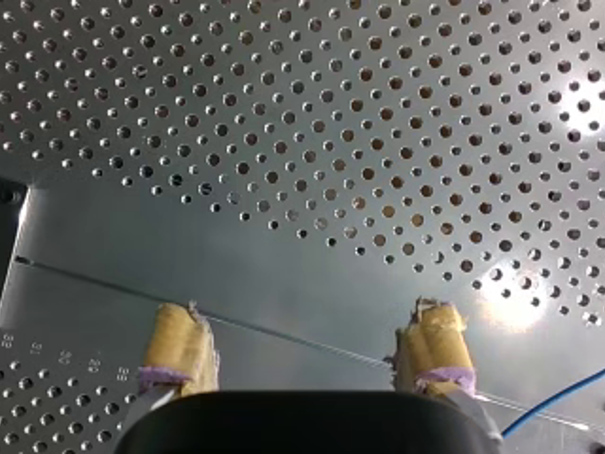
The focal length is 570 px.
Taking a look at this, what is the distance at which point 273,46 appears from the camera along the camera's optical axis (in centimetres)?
37.6

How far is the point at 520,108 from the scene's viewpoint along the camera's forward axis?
376mm

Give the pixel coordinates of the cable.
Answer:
(600, 373)

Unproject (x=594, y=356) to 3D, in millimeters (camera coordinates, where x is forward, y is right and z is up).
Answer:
(386, 198, -88)

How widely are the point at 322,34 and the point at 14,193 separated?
8.87 inches

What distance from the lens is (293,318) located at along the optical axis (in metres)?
0.384

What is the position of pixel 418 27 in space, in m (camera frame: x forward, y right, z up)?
(0.373, 0.075, 0.129)

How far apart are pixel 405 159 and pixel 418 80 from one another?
52mm

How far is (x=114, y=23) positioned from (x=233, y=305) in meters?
0.199

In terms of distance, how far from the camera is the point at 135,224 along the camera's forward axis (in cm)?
38.1

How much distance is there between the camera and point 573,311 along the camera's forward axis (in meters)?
0.384

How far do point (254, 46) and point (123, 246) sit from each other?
15.8 centimetres

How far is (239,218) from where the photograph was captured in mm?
381

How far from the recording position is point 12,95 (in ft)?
1.232

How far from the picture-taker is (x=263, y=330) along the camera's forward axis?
38.5cm
